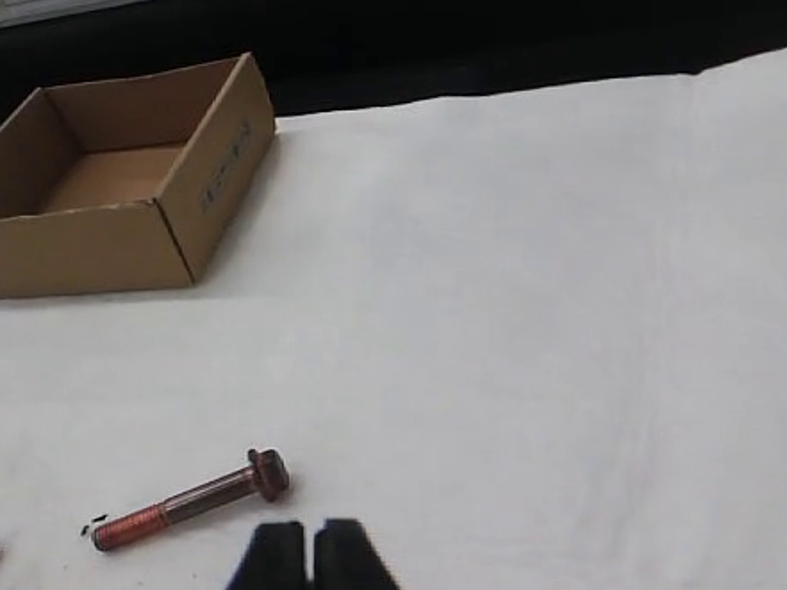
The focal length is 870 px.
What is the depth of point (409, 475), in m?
0.31
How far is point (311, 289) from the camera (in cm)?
40.8
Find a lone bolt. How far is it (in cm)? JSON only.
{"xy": [191, 499], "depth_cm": 31.7}
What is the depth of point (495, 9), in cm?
57.4
